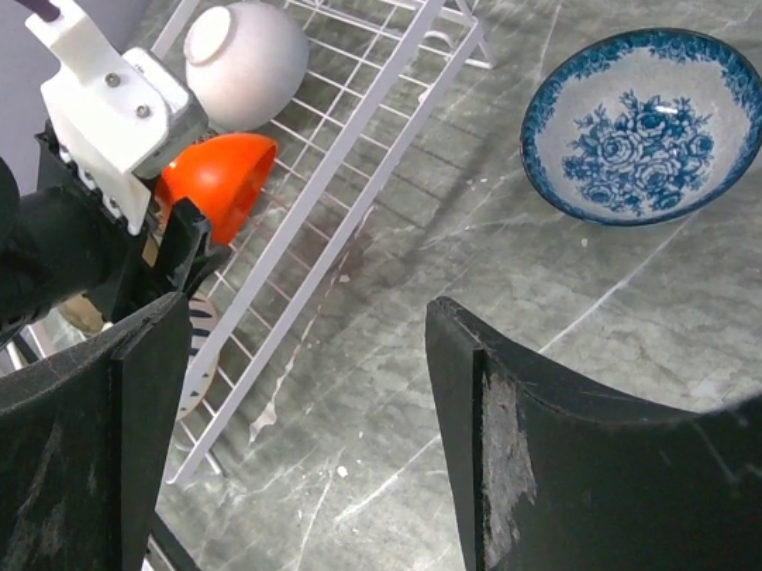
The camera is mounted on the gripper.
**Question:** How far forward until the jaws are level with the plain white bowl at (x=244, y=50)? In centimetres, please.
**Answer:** Approx. 31.8 centimeters.

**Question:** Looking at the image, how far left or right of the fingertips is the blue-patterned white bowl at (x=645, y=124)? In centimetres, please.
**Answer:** 19.8 centimeters right.

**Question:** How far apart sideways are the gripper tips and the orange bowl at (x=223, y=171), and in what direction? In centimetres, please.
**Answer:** 6.8 centimeters left.

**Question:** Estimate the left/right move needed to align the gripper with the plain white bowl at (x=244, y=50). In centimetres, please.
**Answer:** 6.6 centimeters left.

